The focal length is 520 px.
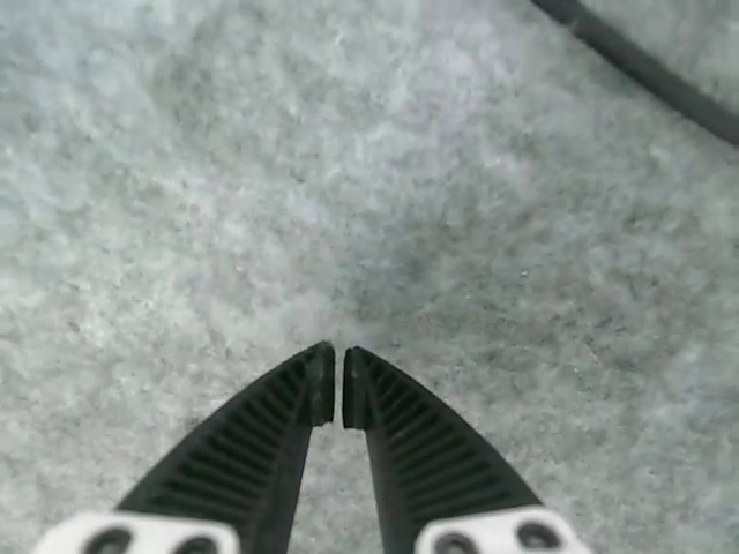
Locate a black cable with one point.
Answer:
(648,69)

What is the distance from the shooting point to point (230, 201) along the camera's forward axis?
0.120 m

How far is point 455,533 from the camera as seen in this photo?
0.074m

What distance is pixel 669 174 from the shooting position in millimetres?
121

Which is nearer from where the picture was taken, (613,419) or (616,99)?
(616,99)

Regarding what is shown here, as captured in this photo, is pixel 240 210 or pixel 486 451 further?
pixel 240 210

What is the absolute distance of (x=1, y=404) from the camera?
133 mm

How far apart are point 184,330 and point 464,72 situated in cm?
9.0

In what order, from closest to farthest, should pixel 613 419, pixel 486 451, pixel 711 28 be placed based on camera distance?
1. pixel 486 451
2. pixel 711 28
3. pixel 613 419

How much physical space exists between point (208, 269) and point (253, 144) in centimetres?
3.2

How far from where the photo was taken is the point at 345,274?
0.412ft

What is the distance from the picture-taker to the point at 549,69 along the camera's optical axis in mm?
114

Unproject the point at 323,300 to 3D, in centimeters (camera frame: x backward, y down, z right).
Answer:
(-12.7, 0.6, -1.4)

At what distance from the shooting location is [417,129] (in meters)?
0.117

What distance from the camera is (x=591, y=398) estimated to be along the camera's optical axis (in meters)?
0.137

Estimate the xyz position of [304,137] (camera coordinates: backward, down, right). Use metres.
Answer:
(-0.117, -0.031, -0.017)

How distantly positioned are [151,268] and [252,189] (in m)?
0.031

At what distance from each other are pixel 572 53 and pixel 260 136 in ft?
0.231
